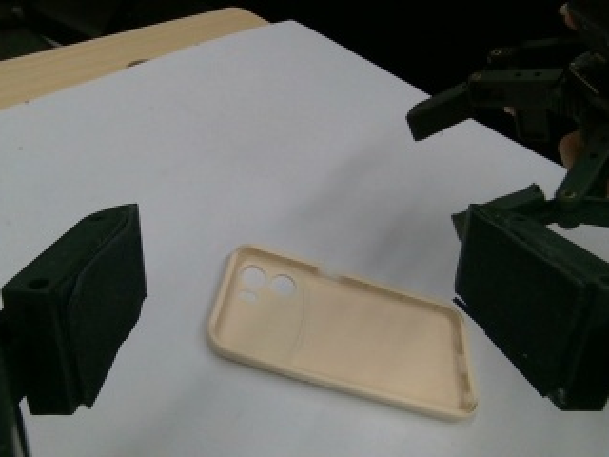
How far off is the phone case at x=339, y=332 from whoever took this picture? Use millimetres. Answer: 268
